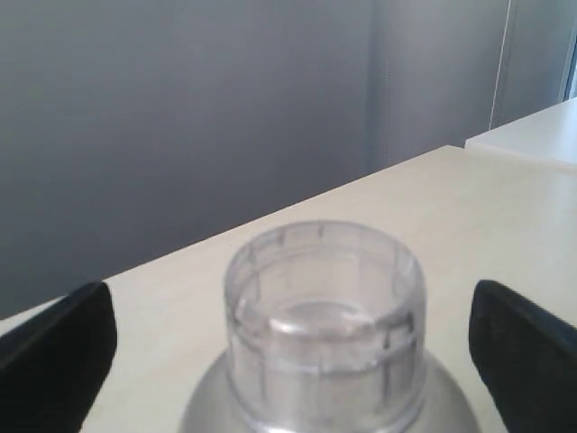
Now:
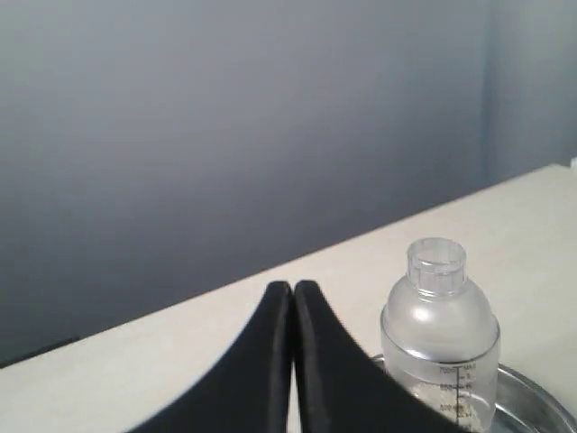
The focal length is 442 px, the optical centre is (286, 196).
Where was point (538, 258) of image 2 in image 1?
[456, 252]
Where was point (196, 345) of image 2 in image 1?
out of view
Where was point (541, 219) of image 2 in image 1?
[449, 203]
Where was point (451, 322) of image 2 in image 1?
out of view
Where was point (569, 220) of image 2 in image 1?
[481, 203]
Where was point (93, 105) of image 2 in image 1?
out of view
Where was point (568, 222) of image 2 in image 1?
[480, 205]
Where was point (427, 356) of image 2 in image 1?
out of view
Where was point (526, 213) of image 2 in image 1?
[430, 196]
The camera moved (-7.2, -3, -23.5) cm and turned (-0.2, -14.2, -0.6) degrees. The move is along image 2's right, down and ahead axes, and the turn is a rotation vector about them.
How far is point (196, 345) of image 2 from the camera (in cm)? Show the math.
In image 1: out of view, so can't triangulate
Depth by eye ≈ 58.9 cm
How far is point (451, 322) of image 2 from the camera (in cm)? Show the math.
In image 1: out of view, so can't triangulate
Depth by eye ≈ 31.1 cm
